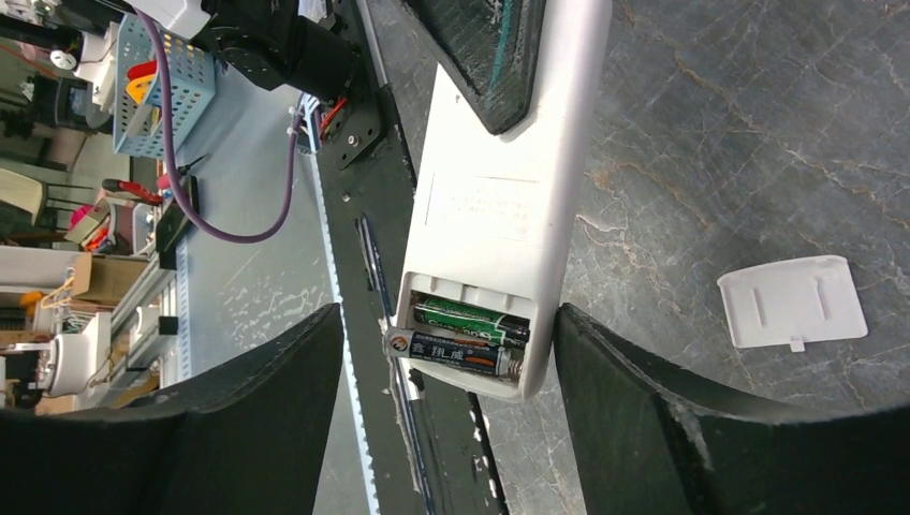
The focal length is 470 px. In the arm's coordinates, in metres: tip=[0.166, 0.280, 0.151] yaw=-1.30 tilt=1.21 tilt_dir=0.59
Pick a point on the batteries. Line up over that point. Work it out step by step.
Batteries: at (472, 320)
Where the gripper would land: (456, 312)
Offset right in the image ≈ 0.006 m
Offset up in the image ≈ -0.003 m
Image right, in the arm's axes = (cos(yaw), sin(yaw)) = (cos(-1.30), sin(-1.30)) = (0.267, -0.964)
Image up, in the arm's axes = (-sin(yaw), cos(yaw)) = (0.964, 0.267)
Move = offset right × image right + offset up × image up = 0.006 × (0.267, -0.964) + (-0.003) × (0.964, 0.267) = (-0.001, -0.007) m
New position = tip + move = (0.166, 0.280) + (-0.001, -0.007) = (0.165, 0.273) m
Distance to move = √((-0.001)² + (-0.007)²) = 0.007 m
Lined up before moving (within 0.02 m)? 0.007 < 0.02, so yes
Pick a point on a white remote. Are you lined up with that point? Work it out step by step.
White remote: at (494, 182)
Where the gripper would land: (456, 312)
Offset right in the image ≈ 0.020 m
Offset up in the image ≈ 0.038 m
Image right, in the arm's axes = (cos(yaw), sin(yaw)) = (cos(-1.30), sin(-1.30)) = (0.267, -0.964)
Image up, in the arm's axes = (-sin(yaw), cos(yaw)) = (0.964, 0.267)
Move = offset right × image right + offset up × image up = 0.020 × (0.267, -0.964) + 0.038 × (0.964, 0.267) = (0.042, -0.009) m
New position = tip + move = (0.166, 0.280) + (0.042, -0.009) = (0.208, 0.271) m
Distance to move = √(0.042² + (-0.009)²) = 0.043 m
Lined up (within 0.02 m)? 0.043 ≥ 0.02, so no
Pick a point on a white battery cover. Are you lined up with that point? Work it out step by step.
White battery cover: at (792, 302)
Where the gripper would land: (456, 312)
Offset right in the image ≈ 0.082 m
Offset up in the image ≈ 0.010 m
Image right, in the arm's axes = (cos(yaw), sin(yaw)) = (cos(-1.30), sin(-1.30)) = (0.267, -0.964)
Image up, in the arm's axes = (-sin(yaw), cos(yaw)) = (0.964, 0.267)
Move = offset right × image right + offset up × image up = 0.082 × (0.267, -0.964) + 0.010 × (0.964, 0.267) = (0.032, -0.076) m
New position = tip + move = (0.166, 0.280) + (0.032, -0.076) = (0.198, 0.204) m
Distance to move = √(0.032² + (-0.076)²) = 0.082 m
Lined up (within 0.02 m)? 0.082 ≥ 0.02, so no
